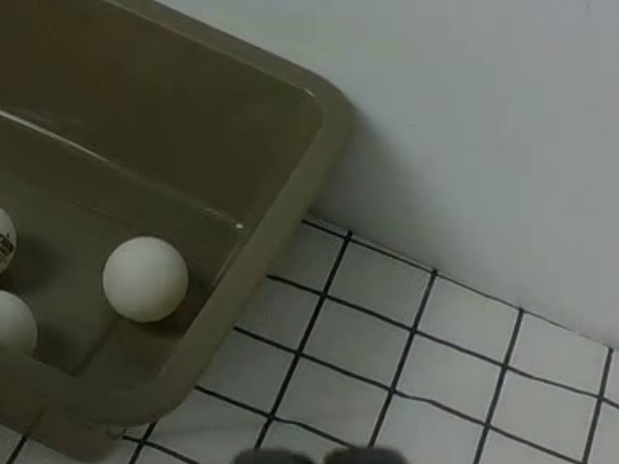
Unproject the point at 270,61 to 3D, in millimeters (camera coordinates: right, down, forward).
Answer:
(-19, -82, 700)

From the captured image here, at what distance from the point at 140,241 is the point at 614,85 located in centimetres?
23.0

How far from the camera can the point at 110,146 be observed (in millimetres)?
758

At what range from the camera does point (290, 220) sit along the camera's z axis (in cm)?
64.2

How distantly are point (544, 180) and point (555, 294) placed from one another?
74 mm

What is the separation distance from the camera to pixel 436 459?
2.240ft

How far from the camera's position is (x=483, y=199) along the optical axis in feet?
2.350

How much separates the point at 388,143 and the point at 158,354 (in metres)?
0.152

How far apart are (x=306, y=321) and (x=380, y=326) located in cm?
3.7

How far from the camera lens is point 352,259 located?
2.470 ft

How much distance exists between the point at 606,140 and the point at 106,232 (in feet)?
0.820

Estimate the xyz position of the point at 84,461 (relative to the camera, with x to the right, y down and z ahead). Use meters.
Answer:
(-0.099, 0.101, 0.640)

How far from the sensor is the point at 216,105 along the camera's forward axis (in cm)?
71.7

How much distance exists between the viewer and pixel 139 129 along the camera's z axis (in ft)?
2.439

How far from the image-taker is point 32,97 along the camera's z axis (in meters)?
0.757

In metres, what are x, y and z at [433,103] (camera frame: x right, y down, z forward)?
(0.058, -0.061, 0.687)

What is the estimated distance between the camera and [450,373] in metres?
0.718
